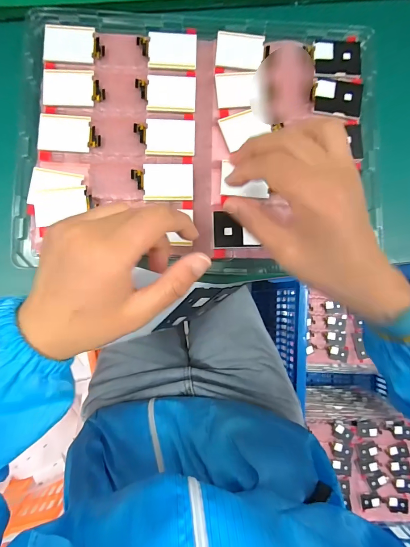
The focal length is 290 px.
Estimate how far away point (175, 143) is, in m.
0.281
